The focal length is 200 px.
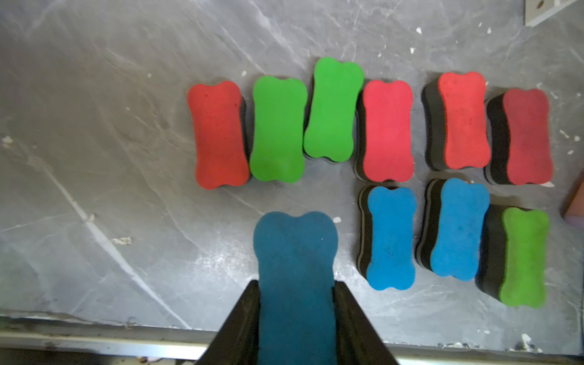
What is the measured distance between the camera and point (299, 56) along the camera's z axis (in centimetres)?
17.1

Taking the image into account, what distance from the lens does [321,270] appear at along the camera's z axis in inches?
3.51

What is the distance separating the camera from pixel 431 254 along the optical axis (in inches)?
6.12

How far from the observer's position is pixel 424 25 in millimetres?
178

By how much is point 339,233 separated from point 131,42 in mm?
223

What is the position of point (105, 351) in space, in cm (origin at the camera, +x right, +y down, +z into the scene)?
(-14.3, 12.4, 15.5)

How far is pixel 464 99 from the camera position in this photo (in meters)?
0.157

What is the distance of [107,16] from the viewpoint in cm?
16.3

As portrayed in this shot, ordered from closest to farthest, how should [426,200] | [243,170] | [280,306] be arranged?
1. [280,306]
2. [243,170]
3. [426,200]

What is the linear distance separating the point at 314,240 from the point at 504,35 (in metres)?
0.249

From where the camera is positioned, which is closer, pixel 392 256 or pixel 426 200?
pixel 392 256

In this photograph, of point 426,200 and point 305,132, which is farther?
point 426,200

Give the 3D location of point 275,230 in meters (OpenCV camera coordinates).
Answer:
(-0.008, 0.024, 0.097)

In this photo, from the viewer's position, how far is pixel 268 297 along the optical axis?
0.279 ft

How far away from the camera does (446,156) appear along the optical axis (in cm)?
15.5

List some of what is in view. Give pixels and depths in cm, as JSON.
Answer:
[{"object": "dark blue eraser", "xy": [295, 246], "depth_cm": 9.4}, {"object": "red eraser", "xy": [218, 135], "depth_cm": 14.5}]

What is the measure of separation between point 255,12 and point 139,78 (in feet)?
0.351

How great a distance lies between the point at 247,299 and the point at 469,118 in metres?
0.193
